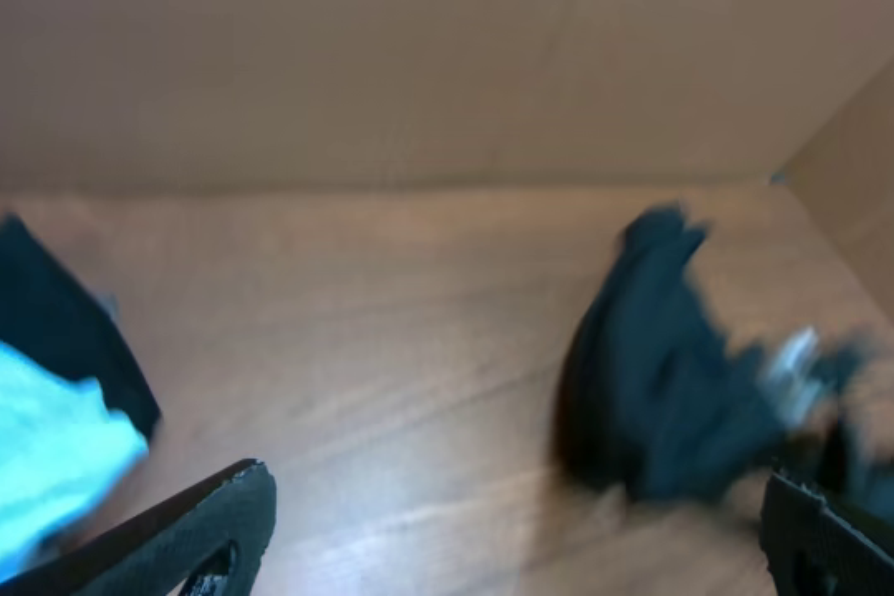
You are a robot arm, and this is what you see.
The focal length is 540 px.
Q: Does the cloth near (68, 446) lie closer than 50 cm to the tips of the claw?
A: yes
